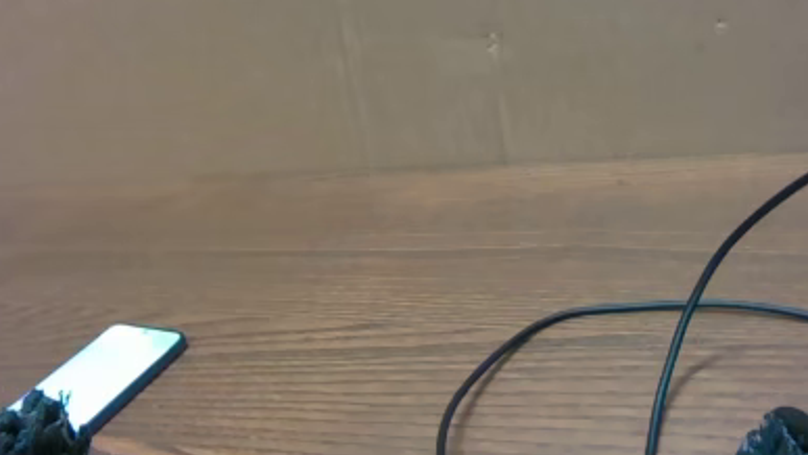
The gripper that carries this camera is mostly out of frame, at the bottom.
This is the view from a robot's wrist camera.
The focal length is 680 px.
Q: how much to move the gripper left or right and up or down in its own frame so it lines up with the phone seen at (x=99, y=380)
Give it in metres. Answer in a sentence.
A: Aligning the claw with the phone seen at (x=99, y=380) in the gripper frame takes 0.216 metres to the left and 0.222 metres down.
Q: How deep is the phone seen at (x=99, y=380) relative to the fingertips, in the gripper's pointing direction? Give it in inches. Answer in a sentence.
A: Measured along the approach axis, the fingertips are short of the phone seen at (x=99, y=380) by 10.7 inches.
